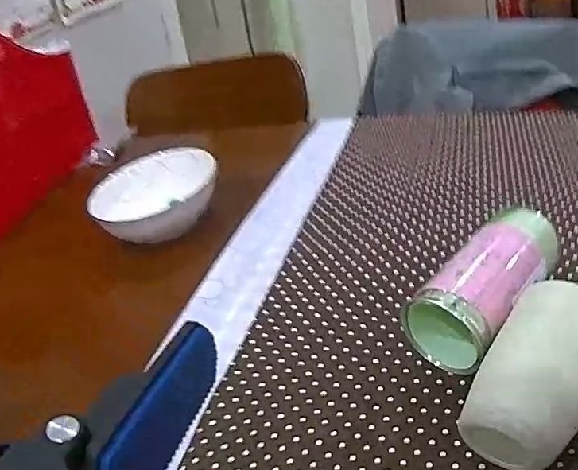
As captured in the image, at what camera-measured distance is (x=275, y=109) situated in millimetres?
969

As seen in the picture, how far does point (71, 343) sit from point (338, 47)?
90.13 inches

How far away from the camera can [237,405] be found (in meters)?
0.392

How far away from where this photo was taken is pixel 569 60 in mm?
847

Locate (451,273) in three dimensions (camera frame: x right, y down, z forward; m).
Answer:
(0.124, 0.031, 0.361)

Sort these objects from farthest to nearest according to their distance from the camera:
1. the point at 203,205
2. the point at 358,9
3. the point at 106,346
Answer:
1. the point at 358,9
2. the point at 203,205
3. the point at 106,346

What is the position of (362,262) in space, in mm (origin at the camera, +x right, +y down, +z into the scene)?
(76, 28, 503)

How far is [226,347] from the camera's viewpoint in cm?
44.9

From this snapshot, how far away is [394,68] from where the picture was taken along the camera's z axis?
0.950 meters

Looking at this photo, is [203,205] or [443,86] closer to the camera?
[203,205]

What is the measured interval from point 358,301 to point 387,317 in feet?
0.124

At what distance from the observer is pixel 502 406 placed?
25.8 cm

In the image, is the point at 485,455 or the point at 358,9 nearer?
the point at 485,455

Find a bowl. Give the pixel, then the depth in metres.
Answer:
(153, 192), 0.677 metres

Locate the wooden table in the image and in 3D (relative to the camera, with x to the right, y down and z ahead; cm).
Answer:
(93, 290), at (-24.5, 7.1, 57.0)

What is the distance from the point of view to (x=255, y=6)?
2.328 meters

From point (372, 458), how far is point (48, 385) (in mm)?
336

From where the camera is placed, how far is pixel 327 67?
2522mm

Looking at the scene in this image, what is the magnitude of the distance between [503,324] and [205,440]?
0.824 ft
